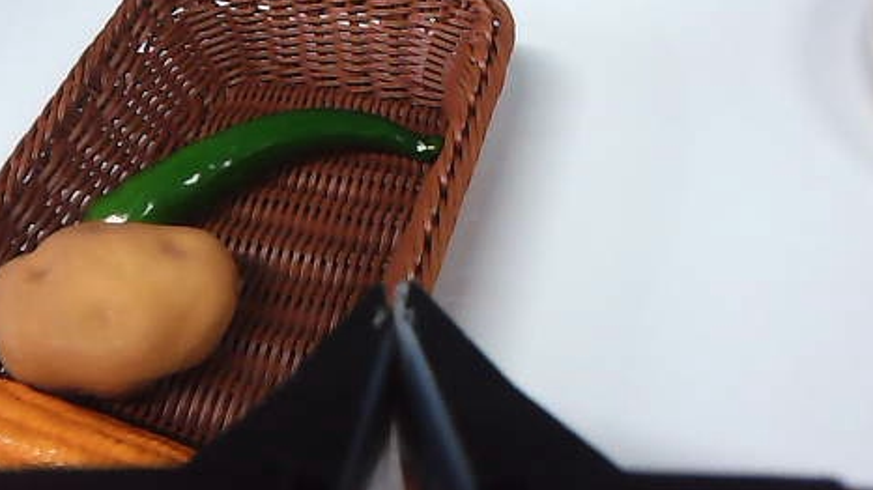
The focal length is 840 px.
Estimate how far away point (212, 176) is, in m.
0.37
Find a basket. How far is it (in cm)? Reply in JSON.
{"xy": [214, 43], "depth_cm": 44.0}
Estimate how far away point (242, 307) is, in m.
0.35
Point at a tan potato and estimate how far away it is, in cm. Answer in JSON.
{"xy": [116, 305], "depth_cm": 29.8}
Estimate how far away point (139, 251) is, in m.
0.31
